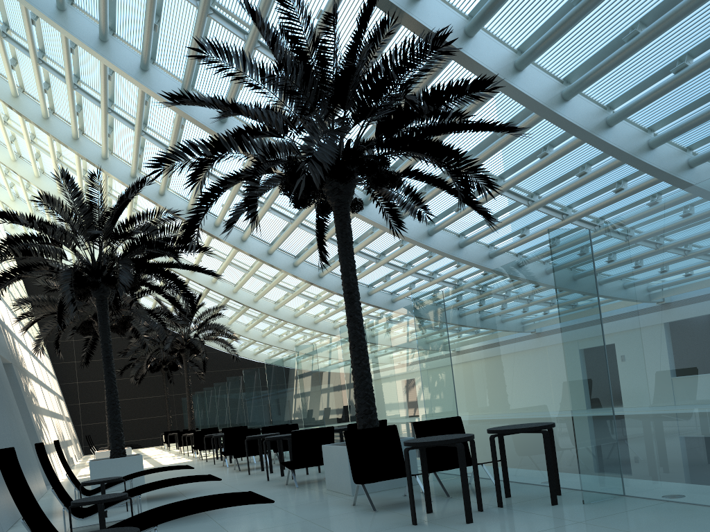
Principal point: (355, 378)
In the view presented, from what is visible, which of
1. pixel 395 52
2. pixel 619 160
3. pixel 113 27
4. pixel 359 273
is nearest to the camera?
pixel 395 52

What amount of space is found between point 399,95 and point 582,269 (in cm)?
291

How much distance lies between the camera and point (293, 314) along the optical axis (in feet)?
88.2

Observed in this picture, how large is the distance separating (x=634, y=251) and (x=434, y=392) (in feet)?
11.5

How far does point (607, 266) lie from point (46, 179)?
78.1ft

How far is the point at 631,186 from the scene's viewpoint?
39.0 ft

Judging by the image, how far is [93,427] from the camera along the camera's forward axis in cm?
3505

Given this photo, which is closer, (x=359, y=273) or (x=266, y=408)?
(x=266, y=408)

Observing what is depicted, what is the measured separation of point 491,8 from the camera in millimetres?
8551

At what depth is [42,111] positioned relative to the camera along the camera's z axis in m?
17.7

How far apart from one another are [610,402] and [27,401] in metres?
15.0

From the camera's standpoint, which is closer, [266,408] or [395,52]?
[395,52]

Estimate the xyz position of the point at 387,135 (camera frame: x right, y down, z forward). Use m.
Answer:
(0.45, -3.29, 8.17)

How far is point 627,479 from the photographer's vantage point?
5.83 m

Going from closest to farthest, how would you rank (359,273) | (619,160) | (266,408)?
(619,160) < (266,408) < (359,273)

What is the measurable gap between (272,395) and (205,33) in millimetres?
8492

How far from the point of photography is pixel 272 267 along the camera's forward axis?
808 inches

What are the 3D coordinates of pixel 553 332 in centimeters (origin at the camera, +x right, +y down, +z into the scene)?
(216, -50, 659)

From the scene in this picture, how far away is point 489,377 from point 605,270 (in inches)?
90.2

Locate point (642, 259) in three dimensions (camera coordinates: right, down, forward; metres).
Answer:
(2.59, -1.07, 5.44)

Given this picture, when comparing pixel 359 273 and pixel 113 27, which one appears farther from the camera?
pixel 359 273

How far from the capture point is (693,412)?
16.8ft

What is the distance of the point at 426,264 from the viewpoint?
17.7 meters
